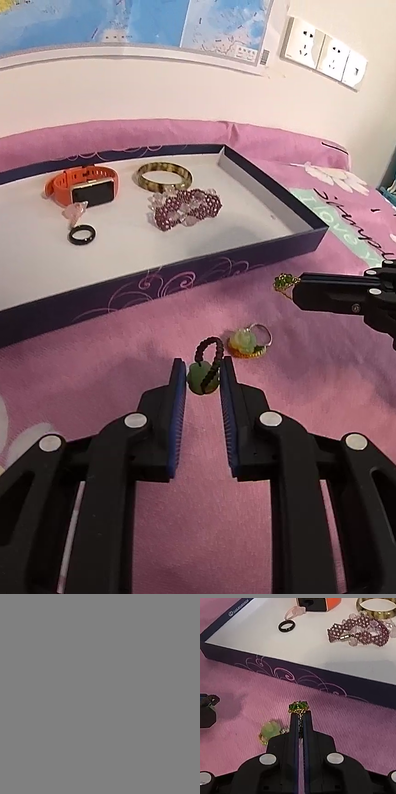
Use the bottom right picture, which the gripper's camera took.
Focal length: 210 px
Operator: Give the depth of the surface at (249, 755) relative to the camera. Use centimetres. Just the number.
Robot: 16.3
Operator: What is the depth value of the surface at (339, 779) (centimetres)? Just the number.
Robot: 7.6
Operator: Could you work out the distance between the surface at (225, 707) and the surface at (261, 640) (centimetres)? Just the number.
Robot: 10.5
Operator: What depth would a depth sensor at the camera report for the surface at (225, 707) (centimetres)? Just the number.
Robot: 20.0
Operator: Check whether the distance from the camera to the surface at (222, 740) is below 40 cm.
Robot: Yes.
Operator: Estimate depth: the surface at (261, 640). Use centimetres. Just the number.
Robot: 25.7
